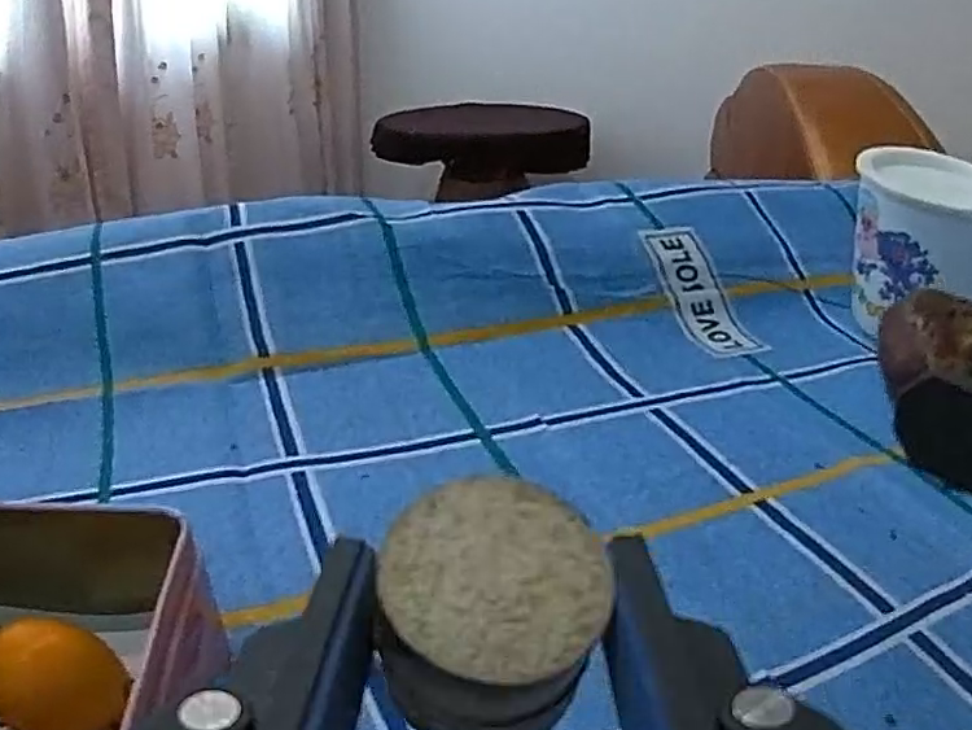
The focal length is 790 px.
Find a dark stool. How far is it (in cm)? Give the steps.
Position in the image: (491, 149)
Edges: (378, 157), (590, 142)
Apparent span = √((590 − 378)² + (157 − 142)²) = 213 px
Real span ≈ 56.8 cm
Depth = focal length × real span / apparent span = 790 × 56.8 / 213 = 210.7 cm
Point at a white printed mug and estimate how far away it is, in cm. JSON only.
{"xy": [931, 214], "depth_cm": 35.9}
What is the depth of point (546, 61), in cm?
241.8
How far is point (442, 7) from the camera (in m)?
2.401
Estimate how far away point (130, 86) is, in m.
1.439
